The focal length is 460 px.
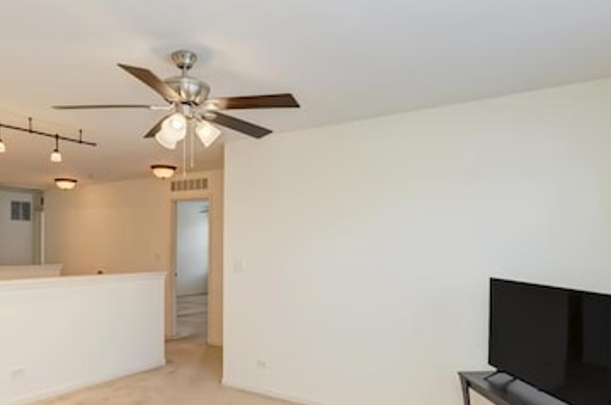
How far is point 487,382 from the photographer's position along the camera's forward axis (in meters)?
2.89

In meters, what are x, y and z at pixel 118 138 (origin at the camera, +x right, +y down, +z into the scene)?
(-1.92, -0.63, 4.68)

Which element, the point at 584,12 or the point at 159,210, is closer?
the point at 584,12

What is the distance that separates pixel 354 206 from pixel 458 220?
868 mm

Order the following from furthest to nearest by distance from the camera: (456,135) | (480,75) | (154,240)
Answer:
(154,240), (456,135), (480,75)

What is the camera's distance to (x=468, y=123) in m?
3.58

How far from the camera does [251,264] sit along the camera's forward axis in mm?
4614

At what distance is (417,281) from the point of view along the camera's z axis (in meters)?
3.69

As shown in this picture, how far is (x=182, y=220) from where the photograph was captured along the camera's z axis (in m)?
10.7

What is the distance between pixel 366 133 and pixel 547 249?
1629 millimetres

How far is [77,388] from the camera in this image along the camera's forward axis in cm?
432

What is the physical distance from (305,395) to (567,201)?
2.66 meters

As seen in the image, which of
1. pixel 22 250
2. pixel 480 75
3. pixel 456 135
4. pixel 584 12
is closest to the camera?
pixel 584 12

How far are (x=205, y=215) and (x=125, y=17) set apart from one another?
31.1ft

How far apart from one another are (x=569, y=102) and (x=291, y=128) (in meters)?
2.14

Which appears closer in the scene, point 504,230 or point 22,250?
point 504,230

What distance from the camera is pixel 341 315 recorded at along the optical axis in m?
4.04

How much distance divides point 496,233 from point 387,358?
130cm

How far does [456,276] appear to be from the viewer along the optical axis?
11.6ft

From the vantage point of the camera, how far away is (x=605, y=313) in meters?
2.29

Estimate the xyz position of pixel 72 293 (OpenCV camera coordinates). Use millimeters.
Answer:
(-2366, 930, 4459)

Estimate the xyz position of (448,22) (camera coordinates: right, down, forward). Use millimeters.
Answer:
(668, -840, 2359)

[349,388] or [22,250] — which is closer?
[349,388]
